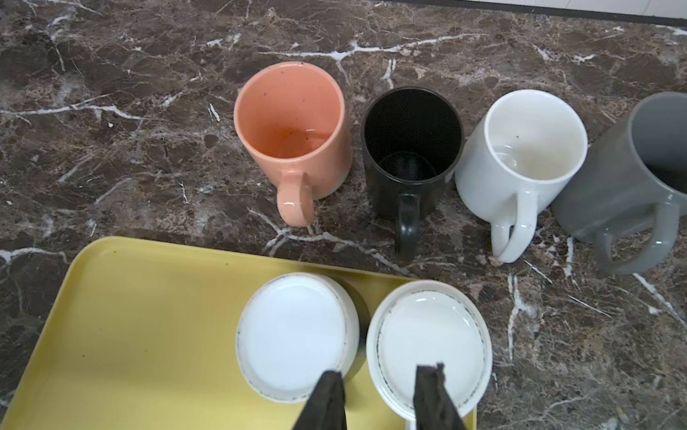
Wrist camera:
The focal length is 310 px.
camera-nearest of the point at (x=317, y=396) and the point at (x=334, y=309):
The point at (x=317, y=396).
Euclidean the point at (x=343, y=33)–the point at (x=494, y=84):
0.20 m.
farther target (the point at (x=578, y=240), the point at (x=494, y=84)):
The point at (x=494, y=84).
